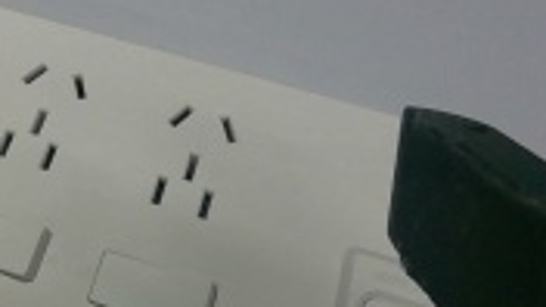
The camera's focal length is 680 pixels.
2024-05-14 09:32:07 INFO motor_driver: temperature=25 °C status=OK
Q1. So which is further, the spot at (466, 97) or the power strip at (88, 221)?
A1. The spot at (466, 97)

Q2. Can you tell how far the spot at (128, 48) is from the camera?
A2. 0.195 metres

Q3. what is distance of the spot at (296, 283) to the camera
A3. 0.175 metres

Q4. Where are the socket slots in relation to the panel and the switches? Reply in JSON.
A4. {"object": "socket slots", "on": "pale panel", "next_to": "switches"}

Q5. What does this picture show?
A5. It shows a pale panel with power socket slots and switches against a plain grey background, with a dark green or black gripper finger at the right.

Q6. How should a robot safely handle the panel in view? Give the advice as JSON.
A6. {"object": "pale panel with power sockets", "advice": ["keep metal tips out of the slots", "press switches gently", "keep it dry", "treat it as live unless the power is known to be off"]}

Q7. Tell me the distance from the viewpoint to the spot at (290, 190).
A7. 0.185 metres

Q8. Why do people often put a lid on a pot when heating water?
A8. A lid keeps heat in, so the water boils sooner.

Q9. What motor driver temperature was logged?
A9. The logged motor driver temperature was 25 °C.

